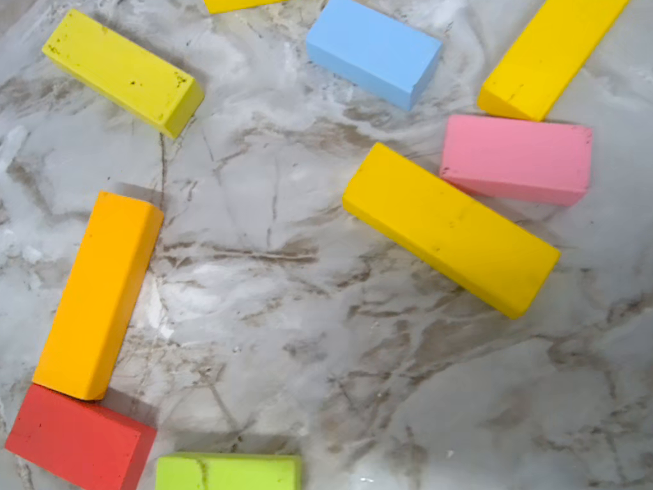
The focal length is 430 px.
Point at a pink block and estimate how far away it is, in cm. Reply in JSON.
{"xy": [517, 160], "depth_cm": 18.3}
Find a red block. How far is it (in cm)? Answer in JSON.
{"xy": [78, 441], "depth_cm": 18.9}
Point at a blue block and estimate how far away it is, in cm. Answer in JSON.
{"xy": [374, 49], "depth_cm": 20.2}
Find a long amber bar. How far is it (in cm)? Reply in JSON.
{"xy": [97, 295], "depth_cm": 20.0}
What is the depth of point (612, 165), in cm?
19.2
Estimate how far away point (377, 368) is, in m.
0.19
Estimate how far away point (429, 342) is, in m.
0.19
